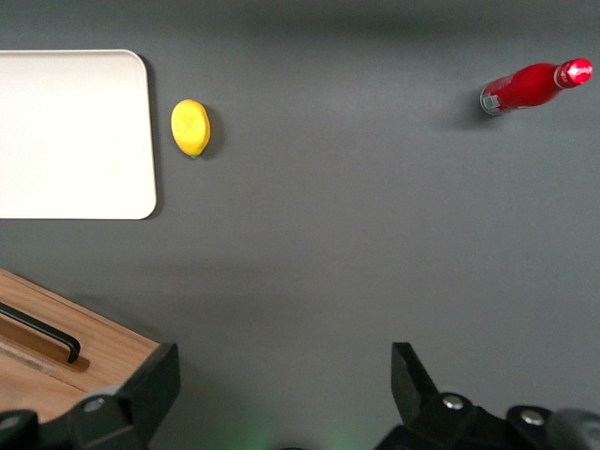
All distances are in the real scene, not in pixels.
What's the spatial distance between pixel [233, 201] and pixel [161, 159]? ~13.8 centimeters
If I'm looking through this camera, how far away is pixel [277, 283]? ~63.4 centimeters
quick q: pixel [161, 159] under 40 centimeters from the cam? no
